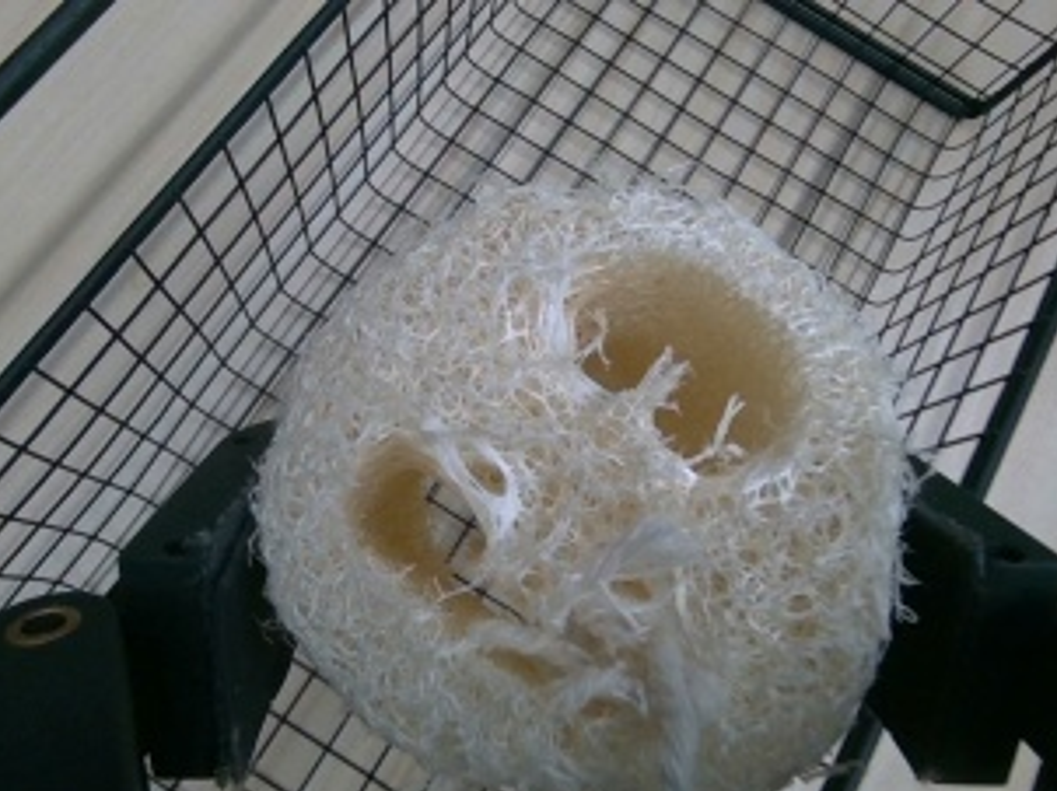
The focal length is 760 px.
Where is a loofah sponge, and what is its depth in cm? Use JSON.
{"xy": [589, 481], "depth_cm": 6.7}
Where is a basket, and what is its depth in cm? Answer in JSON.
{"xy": [911, 131], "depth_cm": 24.4}
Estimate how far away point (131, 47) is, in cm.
22.0
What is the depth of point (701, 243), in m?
0.07
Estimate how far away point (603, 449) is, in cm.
6.7
